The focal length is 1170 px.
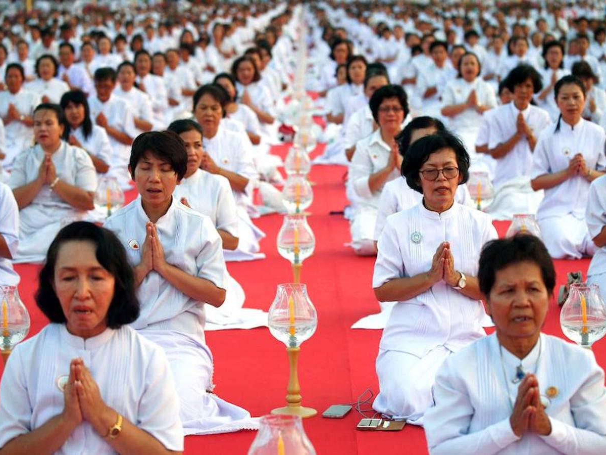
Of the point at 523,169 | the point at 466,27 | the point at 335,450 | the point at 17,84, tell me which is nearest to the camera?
the point at 335,450

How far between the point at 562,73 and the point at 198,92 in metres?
6.12

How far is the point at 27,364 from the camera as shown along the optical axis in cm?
313

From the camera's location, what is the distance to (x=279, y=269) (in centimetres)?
748

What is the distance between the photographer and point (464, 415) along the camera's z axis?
3117 mm

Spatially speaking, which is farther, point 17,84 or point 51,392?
point 17,84

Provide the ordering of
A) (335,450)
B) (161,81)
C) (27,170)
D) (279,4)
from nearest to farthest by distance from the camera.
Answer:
(335,450)
(27,170)
(161,81)
(279,4)

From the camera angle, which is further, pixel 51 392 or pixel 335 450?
pixel 335 450

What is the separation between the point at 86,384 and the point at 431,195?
1.92 metres

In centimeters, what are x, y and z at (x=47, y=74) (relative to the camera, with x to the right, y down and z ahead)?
(-276, -165, 1268)

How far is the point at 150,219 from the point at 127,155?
269 inches

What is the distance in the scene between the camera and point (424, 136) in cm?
467

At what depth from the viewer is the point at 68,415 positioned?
9.94 ft

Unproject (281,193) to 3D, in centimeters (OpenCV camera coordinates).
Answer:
(-18, -27, 953)

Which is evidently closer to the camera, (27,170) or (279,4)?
(27,170)

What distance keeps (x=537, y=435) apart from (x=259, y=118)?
9.69 m

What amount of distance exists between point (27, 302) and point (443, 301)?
3.06 m

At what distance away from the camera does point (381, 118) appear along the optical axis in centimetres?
698

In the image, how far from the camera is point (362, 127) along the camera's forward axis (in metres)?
8.78

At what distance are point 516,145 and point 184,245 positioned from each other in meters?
5.06

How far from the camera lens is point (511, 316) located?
3046 millimetres

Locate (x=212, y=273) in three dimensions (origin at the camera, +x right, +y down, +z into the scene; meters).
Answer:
(-0.35, 0.18, 4.54)

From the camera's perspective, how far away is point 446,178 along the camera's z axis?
4497 mm
